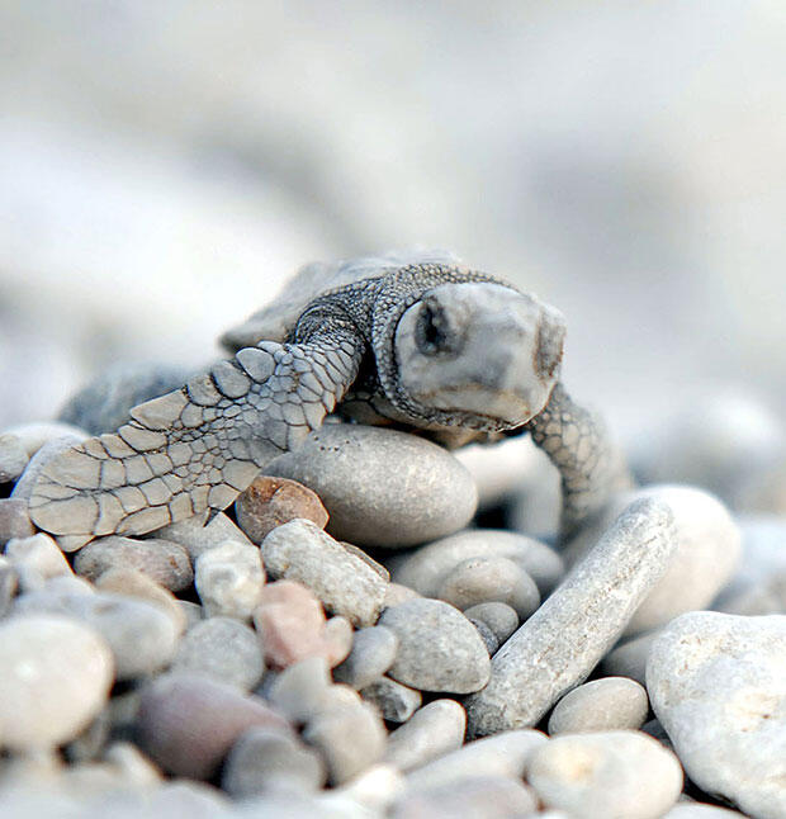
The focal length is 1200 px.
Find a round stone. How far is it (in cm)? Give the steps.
Position in the image: (380, 484)
Endpoints: (277, 459), (474, 510)
Apparent span = sqrt((474 - 277)**2 + (510 - 459)**2) = 203 px
Actual span ~ 2.4 cm
Distance from the camera = focal length * actual span / apparent span = 1200 * 2.4 / 203 = 14.2 cm
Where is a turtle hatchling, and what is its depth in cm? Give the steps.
Position in the image: (344, 370)
Endpoints: (45, 467), (562, 340)
Apparent span = sqrt((562 - 45)**2 + (467 - 340)**2) = 532 px
Actual span ~ 5.9 cm
Distance from the camera = focal length * actual span / apparent span = 1200 * 5.9 / 532 = 13.3 cm
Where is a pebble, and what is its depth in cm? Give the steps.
Position in the image: (574, 621)
Endpoints: (478, 735), (668, 507)
Apparent span = sqrt((668 - 478)**2 + (735 - 507)**2) = 297 px
Actual span ~ 3.1 cm
Distance from the camera = focal length * actual span / apparent span = 1200 * 3.1 / 297 = 12.5 cm
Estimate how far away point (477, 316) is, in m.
0.126
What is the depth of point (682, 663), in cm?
11.9
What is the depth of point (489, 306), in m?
0.127
